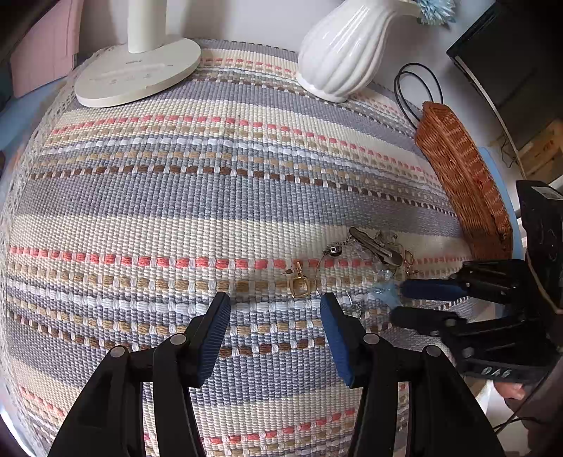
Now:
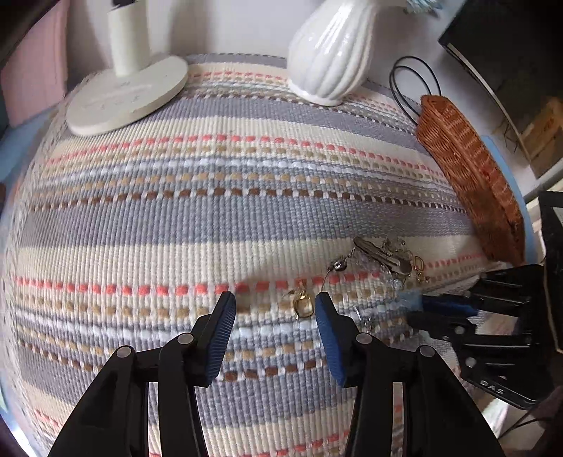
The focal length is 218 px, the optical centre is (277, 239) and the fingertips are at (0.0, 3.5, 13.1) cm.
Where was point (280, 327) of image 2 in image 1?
[276, 305]
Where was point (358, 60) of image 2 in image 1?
[367, 62]
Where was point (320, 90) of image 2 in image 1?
[327, 86]
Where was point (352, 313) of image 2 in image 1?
[344, 298]
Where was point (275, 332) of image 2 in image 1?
[271, 310]
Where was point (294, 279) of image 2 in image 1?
[292, 259]
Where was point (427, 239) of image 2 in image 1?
[417, 237]
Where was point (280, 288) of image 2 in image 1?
[277, 267]
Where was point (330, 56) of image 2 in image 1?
[341, 56]
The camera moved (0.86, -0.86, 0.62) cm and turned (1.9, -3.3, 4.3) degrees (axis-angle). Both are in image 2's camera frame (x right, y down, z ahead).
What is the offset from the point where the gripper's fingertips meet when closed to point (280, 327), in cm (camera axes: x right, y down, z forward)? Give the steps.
In image 1: (276, 305)
Lens distortion: small
Without the rotation = (276, 305) rotated by (-1.9, 3.3, -4.3) degrees = (294, 313)
Disparity in x = 294 − 280 = 14 px
Pixels from centre = 294 − 277 = 17 px
Depth = (focal length × move right − pixels from centre × move ahead) / disparity = (218 × 0.86 − 17 × 0.62) / 14 = (187.48 − 10.54) / 14 = 176.94 / 14 = 12.6 cm
Right of the camera ≈ 0.2 cm
Down from the camera ≈ 5.4 cm
From the fingertips = (right, down, depth) − fingertips = (0.2, 5.4, 12.6) − (0.0, 3.5, 13.1) = (0.2, 1.9, -0.5) cm
Between the fingers? maybe
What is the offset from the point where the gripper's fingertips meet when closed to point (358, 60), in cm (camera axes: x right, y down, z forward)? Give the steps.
In image 1: (367, 62)
Lens distortion: too large to triangulate
Depth by eye ≈ 15.2 cm
Right of the camera ≈ 8.2 cm
Down from the camera ≈ -18.0 cm
From the fingertips = (right, down, depth) − fingertips = (8.2, -18.0, 15.2) − (0.0, 3.5, 13.1) = (8.2, -21.5, 2.1) cm
Between the fingers? no
